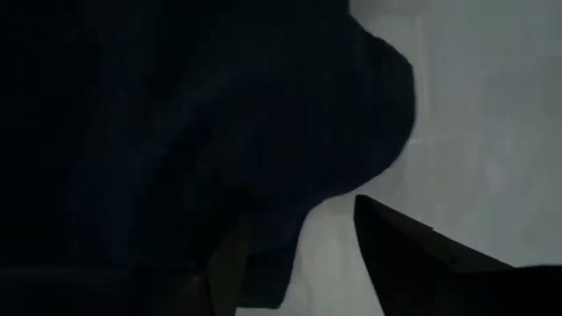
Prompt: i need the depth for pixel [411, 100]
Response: 14.0 centimetres

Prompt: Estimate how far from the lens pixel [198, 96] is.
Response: 14.0 centimetres

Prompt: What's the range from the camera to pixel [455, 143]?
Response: 14.6 centimetres

